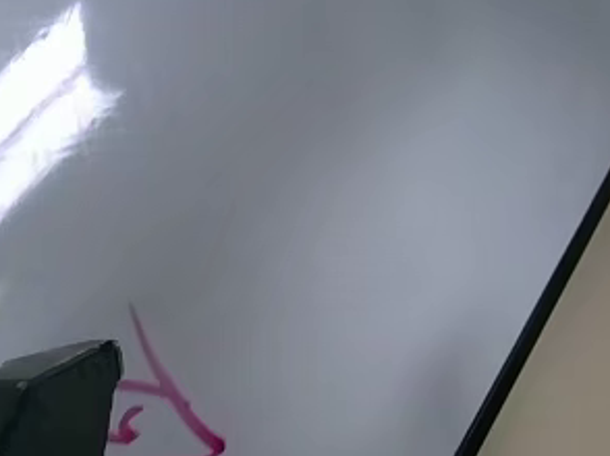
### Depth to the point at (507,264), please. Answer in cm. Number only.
18.4

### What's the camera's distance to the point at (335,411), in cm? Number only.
15.5

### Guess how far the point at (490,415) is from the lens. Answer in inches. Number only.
6.7

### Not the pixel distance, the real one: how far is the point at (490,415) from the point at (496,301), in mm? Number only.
26

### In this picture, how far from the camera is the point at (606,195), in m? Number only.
0.205

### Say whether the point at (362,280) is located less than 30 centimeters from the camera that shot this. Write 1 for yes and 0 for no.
1

